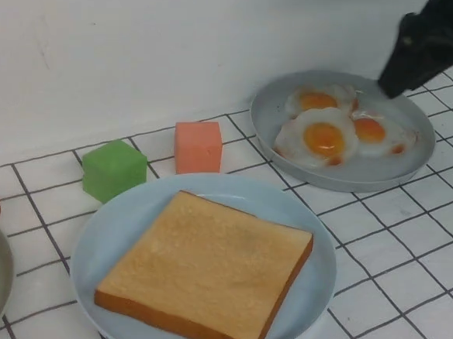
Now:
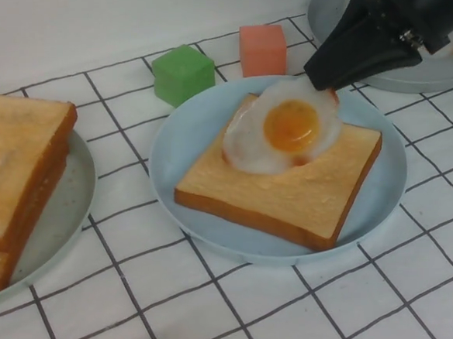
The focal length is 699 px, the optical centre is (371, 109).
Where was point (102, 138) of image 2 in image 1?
[24, 233]
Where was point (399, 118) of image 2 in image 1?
[331, 218]
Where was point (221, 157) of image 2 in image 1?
[146, 257]
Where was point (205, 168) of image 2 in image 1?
[128, 268]
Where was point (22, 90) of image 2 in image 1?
out of view
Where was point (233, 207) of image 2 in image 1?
[155, 310]
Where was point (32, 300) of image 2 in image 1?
out of view
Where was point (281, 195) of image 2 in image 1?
[206, 298]
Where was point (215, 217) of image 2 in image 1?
[136, 320]
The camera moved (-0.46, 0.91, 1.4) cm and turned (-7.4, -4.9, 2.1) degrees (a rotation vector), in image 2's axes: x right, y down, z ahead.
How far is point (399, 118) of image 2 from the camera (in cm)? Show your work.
In image 1: (331, 218)
Lens distortion: small
Without the rotation = (331, 218) rotated by (7.4, 4.9, -2.1) degrees = (393, 127)
Shift in y = 127 − 118 = 9 px, too small to triangulate
Estimated depth ≈ 60.9 cm
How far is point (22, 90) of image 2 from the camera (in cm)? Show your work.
In image 1: out of view, so can't triangulate
Estimated depth ≈ 56.9 cm
